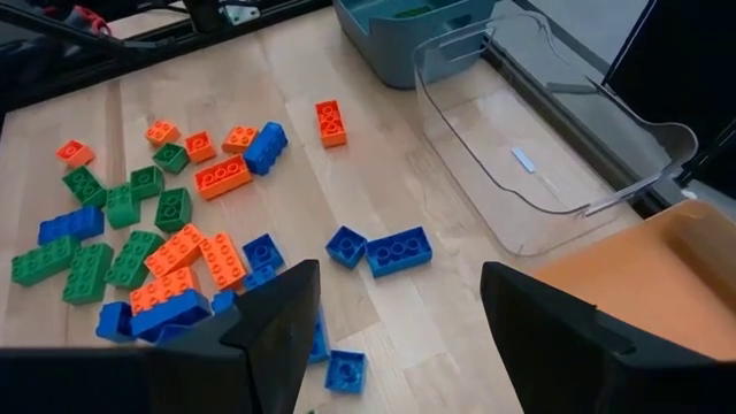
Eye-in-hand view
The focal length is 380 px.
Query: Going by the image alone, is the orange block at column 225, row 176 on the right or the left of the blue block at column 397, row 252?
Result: left
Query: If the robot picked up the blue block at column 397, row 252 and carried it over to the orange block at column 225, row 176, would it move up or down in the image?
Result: up
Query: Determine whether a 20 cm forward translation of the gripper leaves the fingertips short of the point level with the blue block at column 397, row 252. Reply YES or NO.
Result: YES
